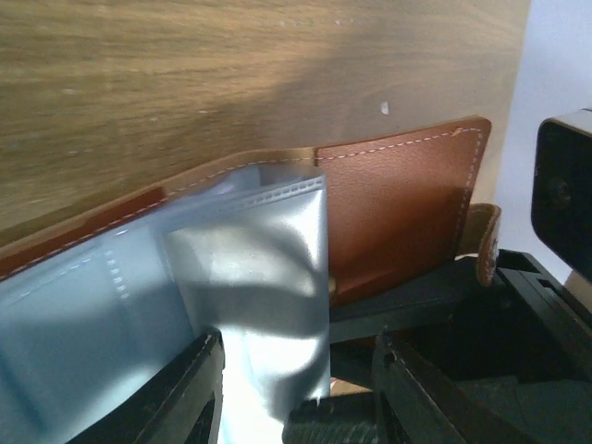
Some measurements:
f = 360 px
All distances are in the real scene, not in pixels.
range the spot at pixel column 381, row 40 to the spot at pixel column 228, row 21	8.3 cm.
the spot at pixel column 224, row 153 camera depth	9.5 cm.
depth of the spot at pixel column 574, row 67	41.5 cm.
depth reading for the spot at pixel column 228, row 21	8.7 cm.
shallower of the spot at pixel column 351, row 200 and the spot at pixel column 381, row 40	The spot at pixel column 351, row 200.
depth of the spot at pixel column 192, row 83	8.3 cm.
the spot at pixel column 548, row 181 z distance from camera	11.0 cm.
